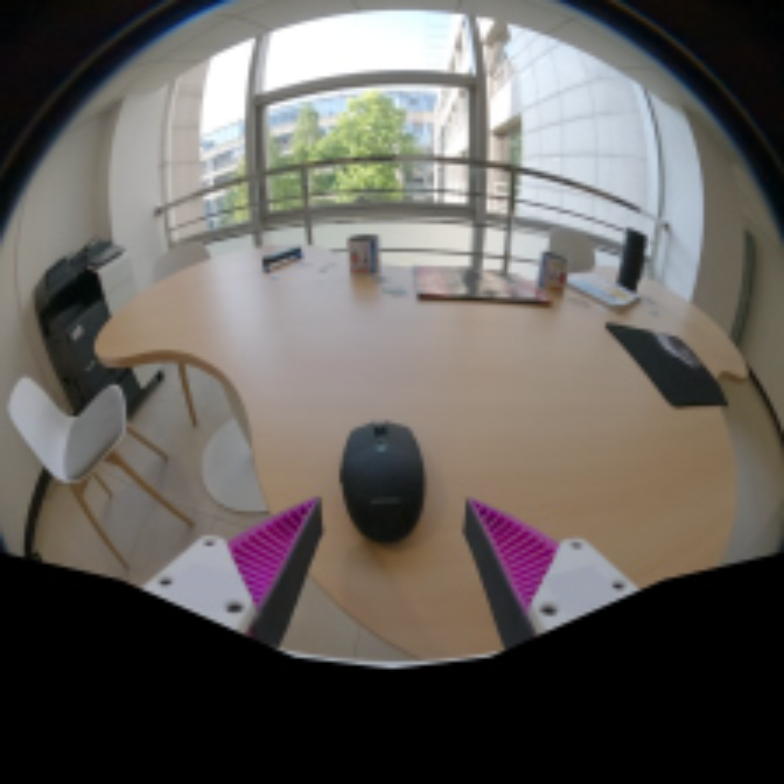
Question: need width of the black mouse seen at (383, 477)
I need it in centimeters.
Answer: Just about 5.6 centimeters.

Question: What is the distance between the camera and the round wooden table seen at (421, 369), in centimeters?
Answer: About 37.2 centimeters.

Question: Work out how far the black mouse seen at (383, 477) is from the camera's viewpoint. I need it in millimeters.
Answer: Its depth is about 212 millimeters.

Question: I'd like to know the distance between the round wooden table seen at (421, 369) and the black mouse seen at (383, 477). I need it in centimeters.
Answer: That's roughly 18.8 centimeters.

